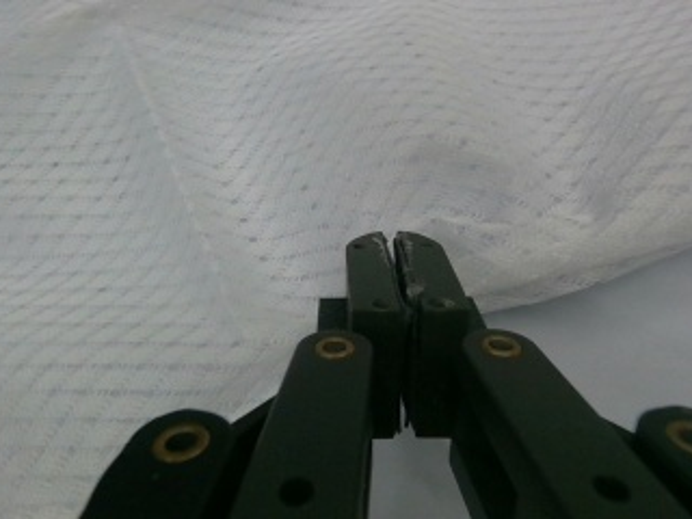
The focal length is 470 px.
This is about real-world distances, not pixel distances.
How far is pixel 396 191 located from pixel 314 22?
0.087 metres

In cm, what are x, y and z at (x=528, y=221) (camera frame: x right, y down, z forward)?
(4.3, -0.9, 10.8)

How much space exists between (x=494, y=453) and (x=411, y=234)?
0.050 metres

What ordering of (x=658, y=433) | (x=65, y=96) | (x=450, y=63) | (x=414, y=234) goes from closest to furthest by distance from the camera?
(x=658, y=433) < (x=414, y=234) < (x=450, y=63) < (x=65, y=96)

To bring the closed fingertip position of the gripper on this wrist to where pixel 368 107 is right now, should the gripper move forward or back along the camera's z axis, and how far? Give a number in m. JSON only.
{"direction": "forward", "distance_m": 0.030}

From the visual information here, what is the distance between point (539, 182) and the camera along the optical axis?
117 mm

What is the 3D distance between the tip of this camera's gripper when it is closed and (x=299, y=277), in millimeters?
24

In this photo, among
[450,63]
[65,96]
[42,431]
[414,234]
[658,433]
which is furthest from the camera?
[65,96]

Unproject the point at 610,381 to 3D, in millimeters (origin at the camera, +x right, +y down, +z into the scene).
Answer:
(59, 27, 102)

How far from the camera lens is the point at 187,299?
121 millimetres

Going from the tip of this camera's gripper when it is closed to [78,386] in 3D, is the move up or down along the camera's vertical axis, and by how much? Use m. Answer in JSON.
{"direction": "down", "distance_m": 0.027}

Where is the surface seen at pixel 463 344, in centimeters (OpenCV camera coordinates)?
(1.8, 1.3, 6.9)

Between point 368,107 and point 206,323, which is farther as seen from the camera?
point 368,107

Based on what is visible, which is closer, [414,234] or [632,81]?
[414,234]

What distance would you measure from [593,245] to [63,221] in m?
0.156

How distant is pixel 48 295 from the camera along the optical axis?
14.3 cm

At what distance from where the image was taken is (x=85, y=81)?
174mm

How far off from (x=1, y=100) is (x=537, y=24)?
7.63 inches

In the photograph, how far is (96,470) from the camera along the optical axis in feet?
0.351

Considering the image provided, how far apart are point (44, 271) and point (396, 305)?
12.4 cm

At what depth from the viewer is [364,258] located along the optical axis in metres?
0.093

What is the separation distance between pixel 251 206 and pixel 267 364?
0.159 ft

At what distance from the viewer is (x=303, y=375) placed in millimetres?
65

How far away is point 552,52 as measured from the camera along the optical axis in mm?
147

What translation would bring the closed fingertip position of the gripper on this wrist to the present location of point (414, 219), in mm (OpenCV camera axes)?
(4, -16, 1)

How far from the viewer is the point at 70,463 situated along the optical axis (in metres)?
0.116
